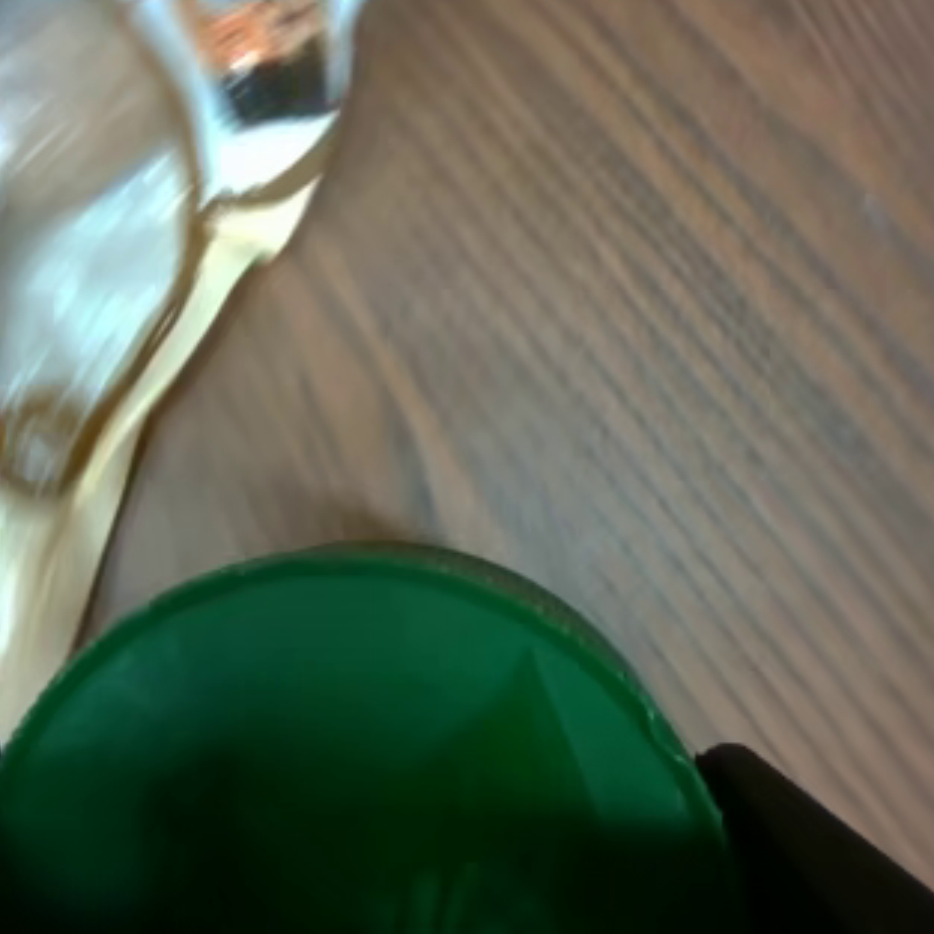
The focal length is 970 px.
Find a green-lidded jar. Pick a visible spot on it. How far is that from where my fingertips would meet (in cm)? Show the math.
Where the fingertips would meet: at (377, 796), depth ≈ 9.5 cm
Green-lidded jar: at (344, 777), depth ≈ 7.7 cm
Forward = object depth − fingertip depth = 7.7 − 9.5 = -1.8 cm
Right of the fingertips ≈ -0.3 cm
Down from the fingertips ≈ -0.8 cm
Total distance = √(forward² + right² + down²) = √((-1.8)² + (-0.3)² + (-0.8)²) = 2.0 cm
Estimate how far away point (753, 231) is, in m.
0.216
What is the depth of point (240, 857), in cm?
7.8
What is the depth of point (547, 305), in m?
0.213
